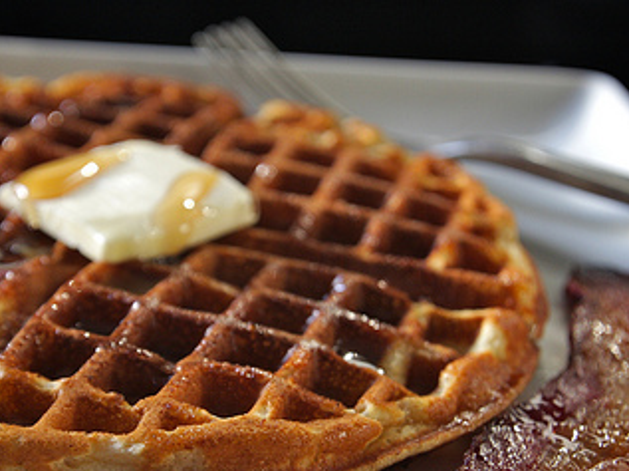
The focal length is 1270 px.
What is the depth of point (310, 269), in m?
0.258
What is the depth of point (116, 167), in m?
0.265
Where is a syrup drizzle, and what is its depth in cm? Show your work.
Pixel: (66, 173)
Edges: (16, 191), (125, 152)
Size in pixels = sqrt((125 - 16)^2 + (191 - 152)^2) = 116 px
Actual size ≈ 2.4 cm
Depth = focal length * actual size / size in pixels = 1270 * 2.4 / 116 = 26.3 cm
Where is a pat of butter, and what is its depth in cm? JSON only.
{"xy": [129, 201], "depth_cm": 25.6}
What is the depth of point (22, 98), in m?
0.311
